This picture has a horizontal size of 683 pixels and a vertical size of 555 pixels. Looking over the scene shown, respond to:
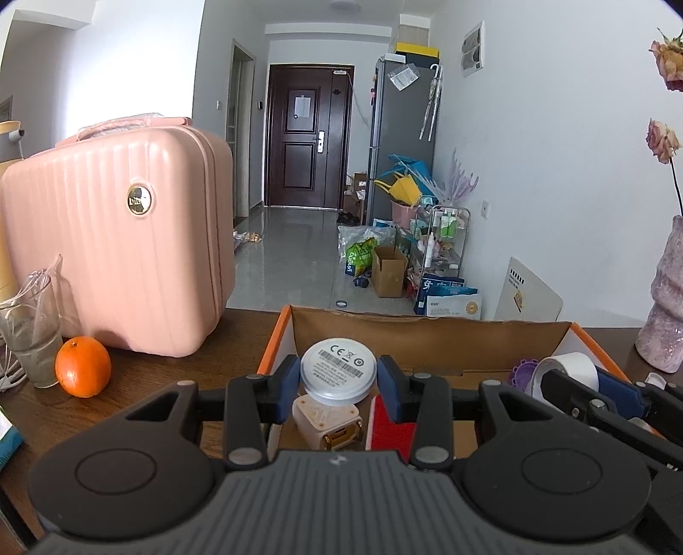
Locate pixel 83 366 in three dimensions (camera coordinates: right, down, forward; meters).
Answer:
(-0.237, 0.075, 0.217)

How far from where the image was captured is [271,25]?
309.5 centimetres

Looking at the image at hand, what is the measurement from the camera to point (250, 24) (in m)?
2.639

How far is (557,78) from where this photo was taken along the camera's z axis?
800 millimetres

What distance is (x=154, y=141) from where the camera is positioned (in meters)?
0.204

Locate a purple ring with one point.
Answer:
(522, 370)

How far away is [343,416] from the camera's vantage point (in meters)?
0.224

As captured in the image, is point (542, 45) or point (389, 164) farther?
point (389, 164)

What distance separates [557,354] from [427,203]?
186.0cm

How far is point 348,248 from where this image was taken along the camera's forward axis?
242.0 centimetres

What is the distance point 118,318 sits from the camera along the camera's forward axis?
10.63 inches

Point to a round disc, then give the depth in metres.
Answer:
(338, 370), 0.133 metres

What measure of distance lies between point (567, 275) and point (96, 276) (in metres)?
1.180

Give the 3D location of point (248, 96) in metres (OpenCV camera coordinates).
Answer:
(-1.075, -2.222, 3.189)

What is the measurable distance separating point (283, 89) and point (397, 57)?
213.7 cm

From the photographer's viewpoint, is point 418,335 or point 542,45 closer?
point 418,335

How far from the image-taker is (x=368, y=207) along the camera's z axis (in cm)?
286.1

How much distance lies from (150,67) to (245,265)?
191.8 centimetres

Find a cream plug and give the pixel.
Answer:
[327,425]

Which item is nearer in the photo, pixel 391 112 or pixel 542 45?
pixel 542 45

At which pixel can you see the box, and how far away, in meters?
(273,342), 0.239 meters
